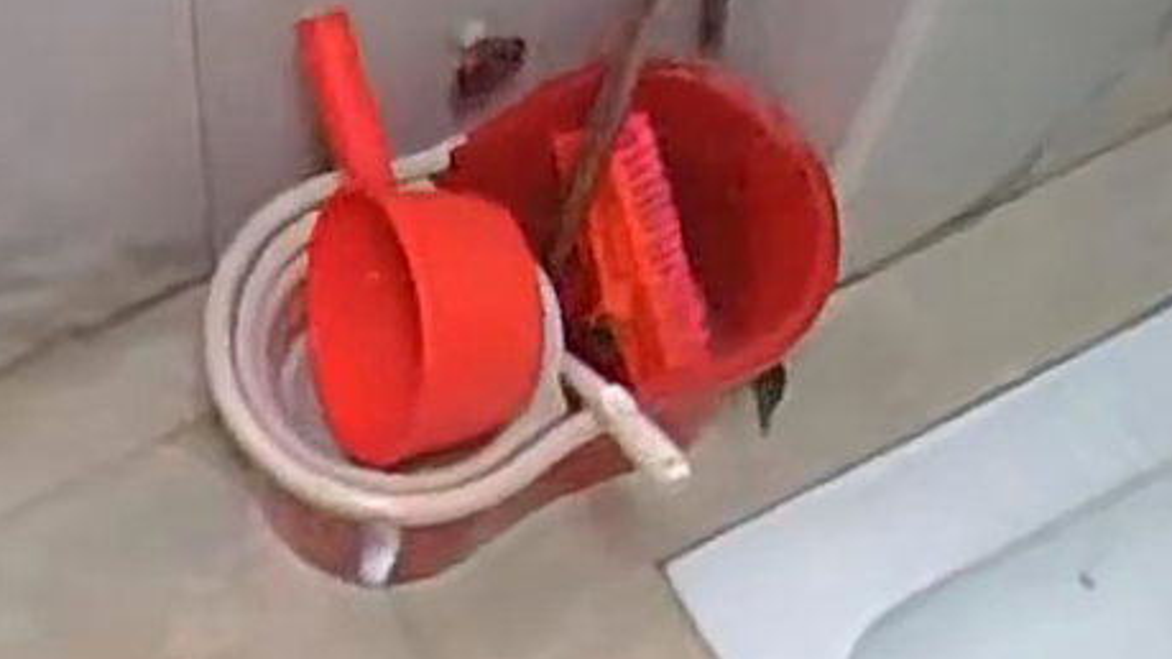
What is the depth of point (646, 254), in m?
1.270
